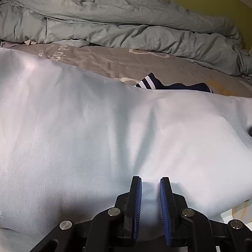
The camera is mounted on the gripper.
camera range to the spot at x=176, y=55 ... 56.7 cm
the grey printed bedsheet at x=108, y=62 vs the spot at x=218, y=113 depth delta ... 21.6 cm
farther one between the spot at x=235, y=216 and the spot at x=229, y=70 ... the spot at x=229, y=70
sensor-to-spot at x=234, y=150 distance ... 14.8 cm
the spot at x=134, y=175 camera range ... 12.7 cm
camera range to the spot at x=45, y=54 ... 39.8 cm
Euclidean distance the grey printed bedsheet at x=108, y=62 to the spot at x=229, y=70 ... 57.5 cm
